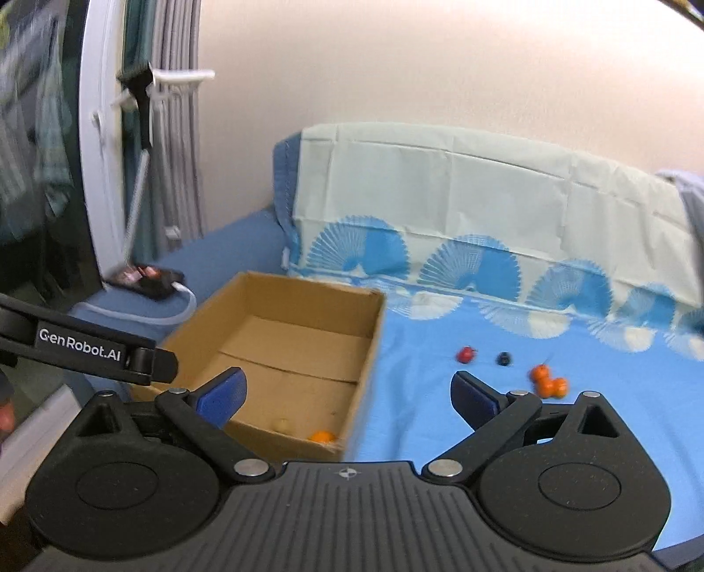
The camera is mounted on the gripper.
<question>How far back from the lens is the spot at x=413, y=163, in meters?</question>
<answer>0.750 meters</answer>
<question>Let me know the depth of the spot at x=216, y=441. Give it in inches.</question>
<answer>2.6 inches</answer>
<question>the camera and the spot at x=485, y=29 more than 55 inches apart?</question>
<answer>No</answer>
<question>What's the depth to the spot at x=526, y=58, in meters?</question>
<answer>0.653 meters</answer>
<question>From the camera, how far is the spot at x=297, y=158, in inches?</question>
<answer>32.3 inches</answer>
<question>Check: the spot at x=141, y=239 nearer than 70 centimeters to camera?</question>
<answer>No</answer>
